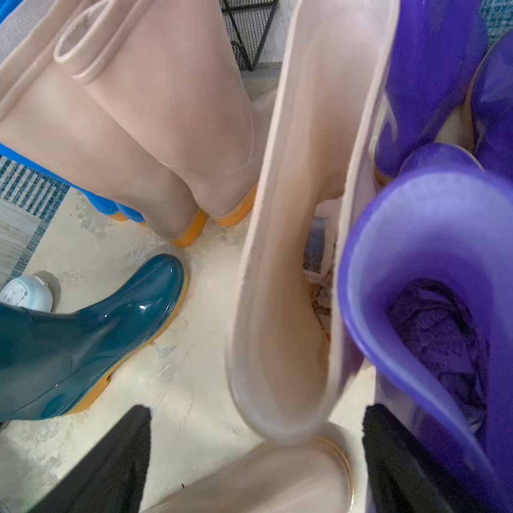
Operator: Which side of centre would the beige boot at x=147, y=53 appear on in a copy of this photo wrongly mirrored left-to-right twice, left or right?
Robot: left
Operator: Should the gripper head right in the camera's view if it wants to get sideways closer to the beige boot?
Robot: no
